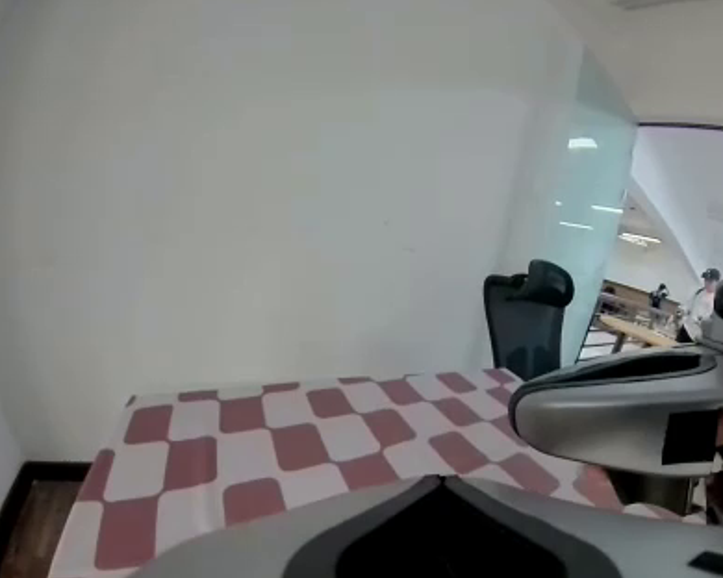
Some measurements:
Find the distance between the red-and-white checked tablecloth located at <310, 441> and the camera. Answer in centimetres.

The picture puts the red-and-white checked tablecloth located at <310, 441> at a depth of 35.4 cm.

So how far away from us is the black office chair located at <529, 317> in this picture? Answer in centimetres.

Along the camera's viewing axis, the black office chair located at <529, 317> is 96.4 cm out.

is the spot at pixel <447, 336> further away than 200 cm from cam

no

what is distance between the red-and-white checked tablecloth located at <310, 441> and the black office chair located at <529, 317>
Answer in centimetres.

Between the red-and-white checked tablecloth located at <310, 441> and the black office chair located at <529, 317>, the distance is 95.7 cm.

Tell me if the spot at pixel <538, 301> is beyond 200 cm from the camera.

no

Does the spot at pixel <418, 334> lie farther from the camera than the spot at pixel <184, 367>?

yes

